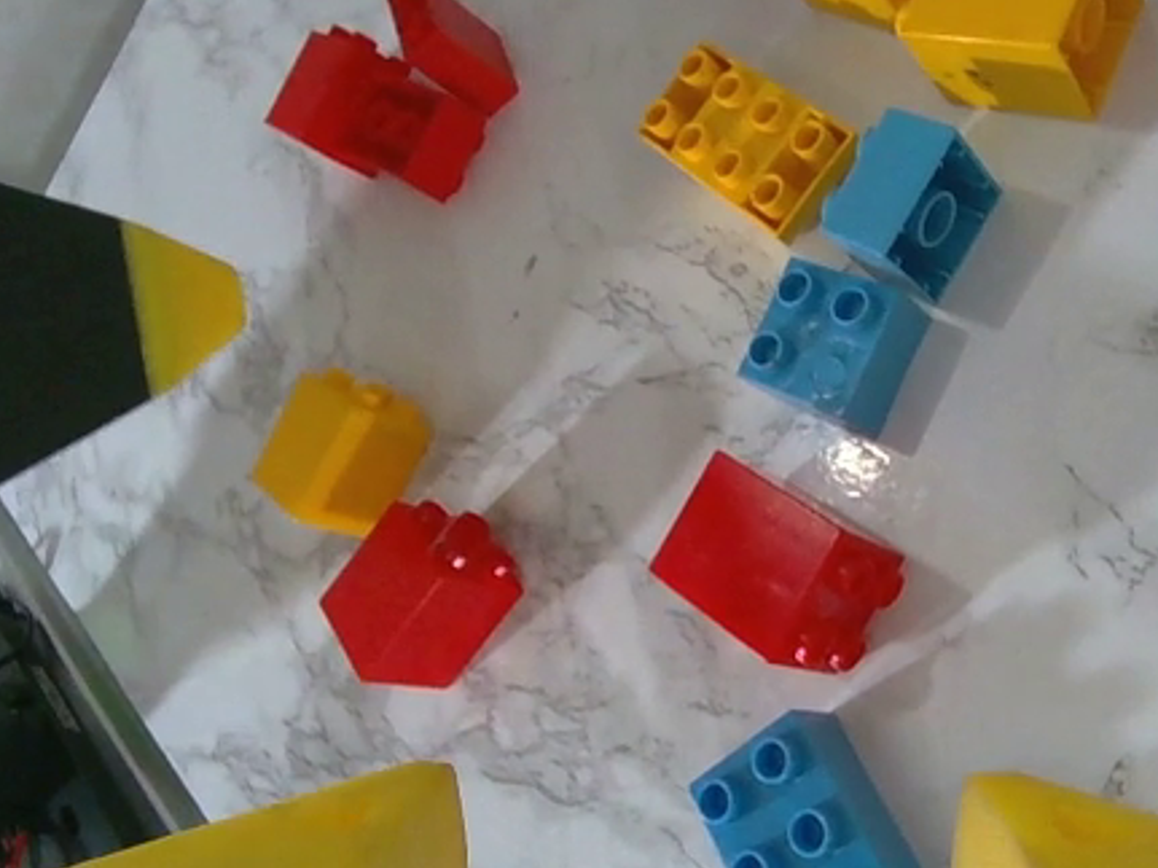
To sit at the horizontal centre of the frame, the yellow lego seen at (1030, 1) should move left.
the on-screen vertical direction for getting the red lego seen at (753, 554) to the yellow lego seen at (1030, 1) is up
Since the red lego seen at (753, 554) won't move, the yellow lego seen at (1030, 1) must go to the left in the image to meet it.
